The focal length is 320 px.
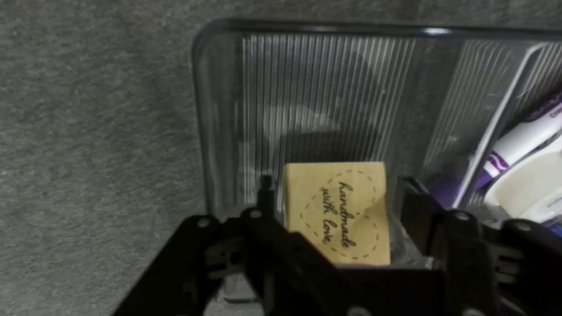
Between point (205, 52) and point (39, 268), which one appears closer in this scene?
point (205, 52)

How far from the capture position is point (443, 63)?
160 mm

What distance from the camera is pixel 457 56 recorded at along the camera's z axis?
0.522 feet

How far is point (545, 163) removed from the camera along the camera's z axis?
18.7 cm

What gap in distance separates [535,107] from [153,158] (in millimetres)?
212

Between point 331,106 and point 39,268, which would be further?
point 39,268

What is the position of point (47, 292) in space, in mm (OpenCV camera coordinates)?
(-152, 87, 210)

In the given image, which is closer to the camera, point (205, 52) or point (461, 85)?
point (205, 52)

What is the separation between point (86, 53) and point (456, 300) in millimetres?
159

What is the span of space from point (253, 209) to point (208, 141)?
5.7 cm

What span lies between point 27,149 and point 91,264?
84mm

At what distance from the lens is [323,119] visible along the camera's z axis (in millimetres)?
169

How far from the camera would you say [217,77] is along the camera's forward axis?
0.493ft

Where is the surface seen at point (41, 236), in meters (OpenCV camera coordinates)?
(-0.138, 0.045, 0.186)

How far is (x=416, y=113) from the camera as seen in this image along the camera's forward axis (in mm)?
174

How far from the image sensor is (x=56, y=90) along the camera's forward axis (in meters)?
0.14

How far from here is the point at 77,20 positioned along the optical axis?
13.1cm
